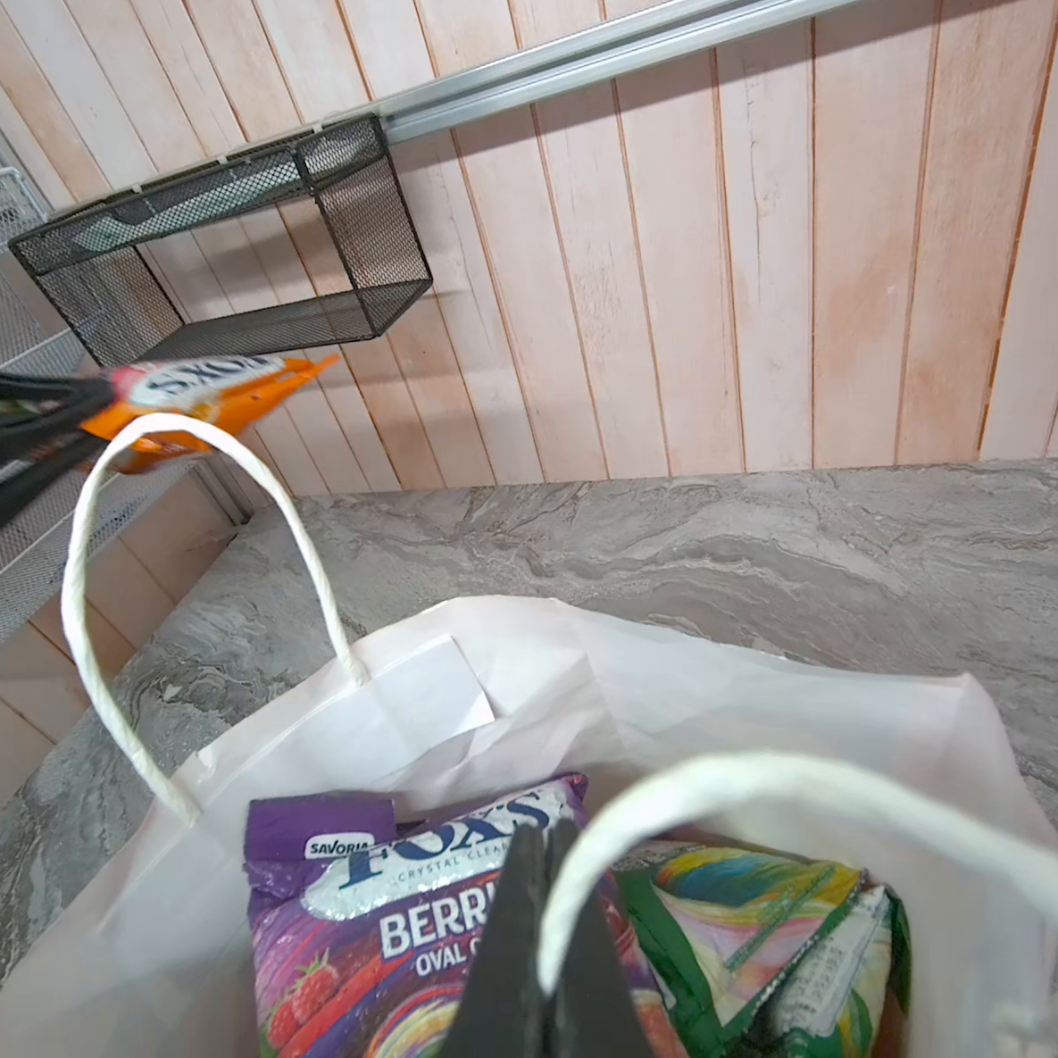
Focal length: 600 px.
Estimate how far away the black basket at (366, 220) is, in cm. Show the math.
Actual span ≈ 34.3 cm
Edges: (67, 323), (409, 212)
Span in the image = √((409 − 67)² + (323 − 212)²) = 360 px
Depth = focal length × actual span / span in the image = 600 × 34.3 / 360 = 57.2 cm
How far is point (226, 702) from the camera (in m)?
0.59
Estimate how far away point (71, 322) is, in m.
0.57
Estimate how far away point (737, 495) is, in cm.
60.3
